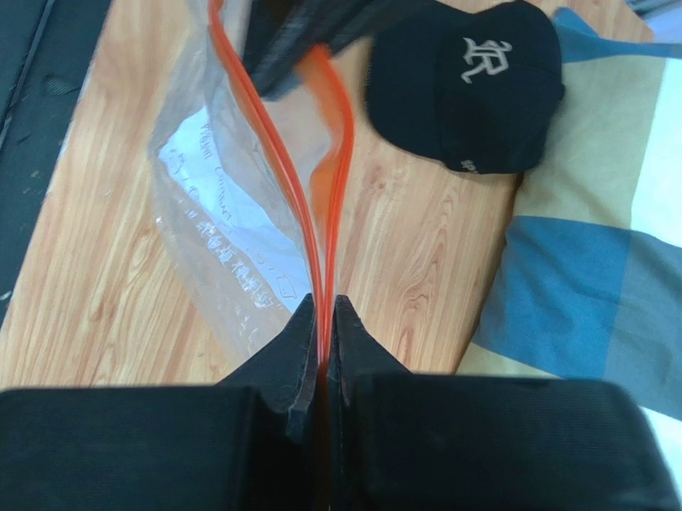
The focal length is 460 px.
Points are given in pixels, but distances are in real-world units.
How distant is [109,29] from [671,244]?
527mm

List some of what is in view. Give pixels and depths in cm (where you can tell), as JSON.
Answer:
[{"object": "bag", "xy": [206, 213]}, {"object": "black cap", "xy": [472, 86], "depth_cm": 44.9}, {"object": "zipper", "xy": [286, 180]}]

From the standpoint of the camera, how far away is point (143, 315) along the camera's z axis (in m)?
0.361

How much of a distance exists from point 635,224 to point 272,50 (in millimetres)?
449

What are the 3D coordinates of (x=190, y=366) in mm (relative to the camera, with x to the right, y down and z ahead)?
(-127, 94, 381)

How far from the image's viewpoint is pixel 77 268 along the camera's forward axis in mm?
336

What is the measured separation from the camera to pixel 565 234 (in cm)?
48.4

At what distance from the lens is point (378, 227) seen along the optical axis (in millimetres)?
475

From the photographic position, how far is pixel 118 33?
344 millimetres

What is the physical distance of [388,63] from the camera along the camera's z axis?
43.9cm

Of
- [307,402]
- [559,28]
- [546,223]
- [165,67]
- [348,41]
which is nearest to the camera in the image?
[307,402]

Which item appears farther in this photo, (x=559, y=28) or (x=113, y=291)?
(x=559, y=28)

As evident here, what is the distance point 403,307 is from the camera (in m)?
0.496

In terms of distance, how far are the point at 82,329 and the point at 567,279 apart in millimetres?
445

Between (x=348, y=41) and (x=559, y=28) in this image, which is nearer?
(x=348, y=41)

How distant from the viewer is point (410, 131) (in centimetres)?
47.4

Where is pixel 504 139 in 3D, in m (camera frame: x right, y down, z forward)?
(0.167, -0.119, 0.474)

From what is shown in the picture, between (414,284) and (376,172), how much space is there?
0.128m
